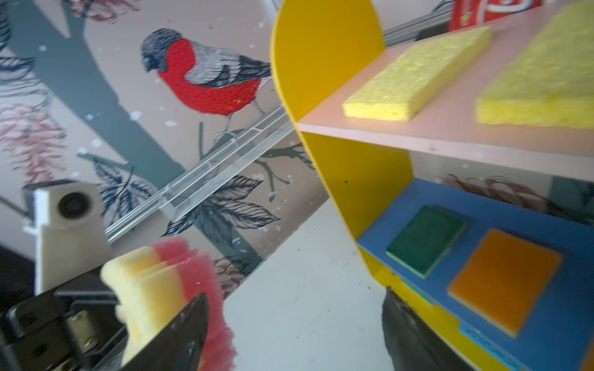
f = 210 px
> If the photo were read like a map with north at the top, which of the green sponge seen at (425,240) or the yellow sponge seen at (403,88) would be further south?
The green sponge.
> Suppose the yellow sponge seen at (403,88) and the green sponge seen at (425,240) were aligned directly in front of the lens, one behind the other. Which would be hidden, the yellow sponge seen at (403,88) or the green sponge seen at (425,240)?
The green sponge.
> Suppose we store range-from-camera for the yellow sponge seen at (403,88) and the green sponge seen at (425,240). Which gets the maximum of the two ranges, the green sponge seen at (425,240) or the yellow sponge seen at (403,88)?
The green sponge.
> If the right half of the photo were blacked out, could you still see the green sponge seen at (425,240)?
No.
